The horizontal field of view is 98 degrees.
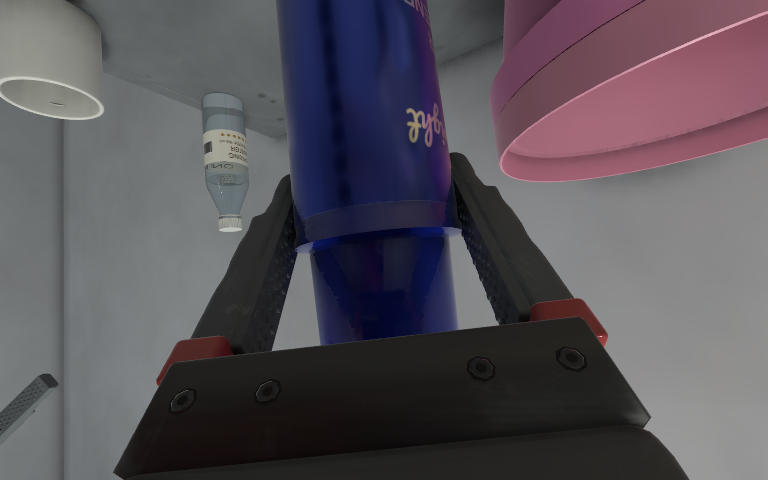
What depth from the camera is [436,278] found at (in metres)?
0.116

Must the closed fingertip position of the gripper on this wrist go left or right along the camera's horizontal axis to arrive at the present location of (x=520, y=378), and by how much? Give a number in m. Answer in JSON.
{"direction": "right", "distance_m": 0.027}

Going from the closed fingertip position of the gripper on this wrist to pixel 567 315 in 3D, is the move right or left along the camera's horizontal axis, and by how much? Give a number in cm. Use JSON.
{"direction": "right", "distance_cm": 4.6}

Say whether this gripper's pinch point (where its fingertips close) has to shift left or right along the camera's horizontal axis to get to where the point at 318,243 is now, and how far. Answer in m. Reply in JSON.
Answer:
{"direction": "left", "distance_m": 0.018}

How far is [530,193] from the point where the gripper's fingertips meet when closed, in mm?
340

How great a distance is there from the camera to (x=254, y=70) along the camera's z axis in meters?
0.475

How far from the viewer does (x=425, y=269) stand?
11.3cm

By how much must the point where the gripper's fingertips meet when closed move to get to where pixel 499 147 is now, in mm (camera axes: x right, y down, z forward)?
(95, -42, 94)

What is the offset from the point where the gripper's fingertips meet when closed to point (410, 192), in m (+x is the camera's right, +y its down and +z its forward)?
(0.014, 0.015, -0.056)

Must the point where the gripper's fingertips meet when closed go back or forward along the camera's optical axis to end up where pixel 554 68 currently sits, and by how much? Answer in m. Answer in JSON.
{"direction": "forward", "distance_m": 0.022}

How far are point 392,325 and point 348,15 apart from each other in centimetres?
10.6

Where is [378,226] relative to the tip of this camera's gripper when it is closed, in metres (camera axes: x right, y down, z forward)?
(0.003, 0.026, -0.060)

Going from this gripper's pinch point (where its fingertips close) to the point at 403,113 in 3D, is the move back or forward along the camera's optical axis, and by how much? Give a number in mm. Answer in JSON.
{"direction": "back", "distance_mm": 52}

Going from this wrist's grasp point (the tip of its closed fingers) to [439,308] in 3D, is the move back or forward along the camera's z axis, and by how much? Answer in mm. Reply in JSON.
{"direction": "back", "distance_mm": 51}

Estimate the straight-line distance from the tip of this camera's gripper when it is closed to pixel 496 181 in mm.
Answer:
342

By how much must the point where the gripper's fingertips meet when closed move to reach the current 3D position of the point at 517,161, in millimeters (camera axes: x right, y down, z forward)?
(139, -49, 169)

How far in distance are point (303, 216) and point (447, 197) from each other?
2.04 inches

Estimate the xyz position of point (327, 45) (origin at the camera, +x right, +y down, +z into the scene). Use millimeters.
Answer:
(-20, -67, 115)

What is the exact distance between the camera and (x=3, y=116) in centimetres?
116.3
